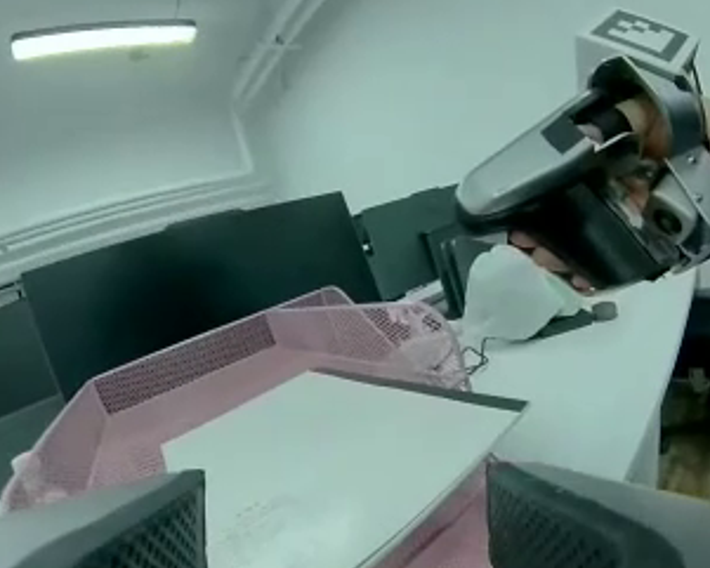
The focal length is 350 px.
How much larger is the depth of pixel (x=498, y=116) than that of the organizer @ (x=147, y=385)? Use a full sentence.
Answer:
Measured from the camera, pixel (x=498, y=116) sits behind the organizer @ (x=147, y=385) by 4.8 feet.
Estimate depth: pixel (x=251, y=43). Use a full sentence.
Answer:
Pixel (x=251, y=43) lies at roughly 9.5 feet from the camera.
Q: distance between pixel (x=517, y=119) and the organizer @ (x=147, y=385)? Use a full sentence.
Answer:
Pixel (x=517, y=119) and the organizer @ (x=147, y=385) are 6.8 feet apart.
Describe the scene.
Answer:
A pink mesh basket sits on a white desk with a flat, pale rectangular item in it, in front of dark monitors. On the right, another gripper device with a marker on top is near a crumpled white item. A lit ceiling lamp hangs at the upper left, and two gripper fingers show at the bottom.
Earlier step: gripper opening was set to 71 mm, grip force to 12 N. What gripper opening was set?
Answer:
The gripper opening was set to 71 mm.
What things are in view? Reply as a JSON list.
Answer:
["pink mesh basket", "flat pale rectangular item", "dark monitors", "white desk", "crumpled white item", "gripper device with marker", "ceiling lamp", "gripper fingers"]
